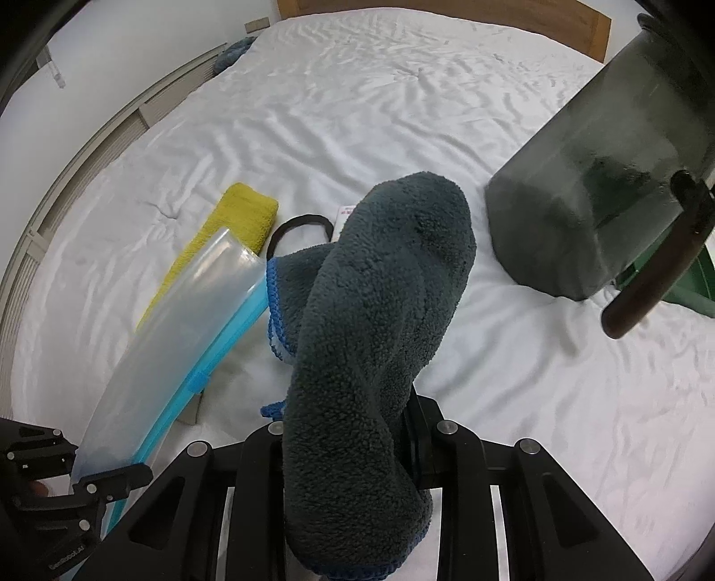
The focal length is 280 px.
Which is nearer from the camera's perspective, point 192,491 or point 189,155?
point 192,491

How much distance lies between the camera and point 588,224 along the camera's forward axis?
4.30 inches

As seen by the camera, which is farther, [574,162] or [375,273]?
[574,162]

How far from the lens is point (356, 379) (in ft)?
0.201

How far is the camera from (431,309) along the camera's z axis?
0.076 meters

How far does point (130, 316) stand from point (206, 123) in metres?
0.329

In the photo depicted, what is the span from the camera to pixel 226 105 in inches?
13.46

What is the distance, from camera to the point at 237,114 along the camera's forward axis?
0.304 metres

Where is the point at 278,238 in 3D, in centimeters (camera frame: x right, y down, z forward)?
(-6.1, -4.5, 18.9)

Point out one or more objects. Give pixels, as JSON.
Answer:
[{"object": "green box", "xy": [701, 277]}, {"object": "dark translucent bin", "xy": [589, 187]}]

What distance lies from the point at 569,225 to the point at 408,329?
0.131 m

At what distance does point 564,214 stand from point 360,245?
0.136 m

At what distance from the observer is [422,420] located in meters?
0.078

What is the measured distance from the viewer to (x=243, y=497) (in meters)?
0.045

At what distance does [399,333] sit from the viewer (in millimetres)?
70

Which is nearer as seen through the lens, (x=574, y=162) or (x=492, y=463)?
(x=492, y=463)

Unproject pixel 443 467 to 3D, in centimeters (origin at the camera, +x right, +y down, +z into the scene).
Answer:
(2.2, 4.6, 6.3)
